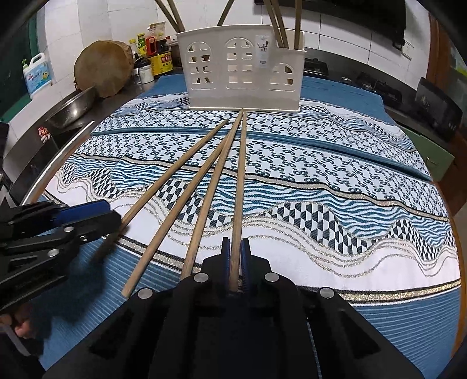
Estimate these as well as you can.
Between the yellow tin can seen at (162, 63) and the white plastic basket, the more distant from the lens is the yellow tin can.
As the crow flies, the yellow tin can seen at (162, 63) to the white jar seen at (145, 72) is 0.088 m.
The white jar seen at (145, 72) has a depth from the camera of 0.567 m.
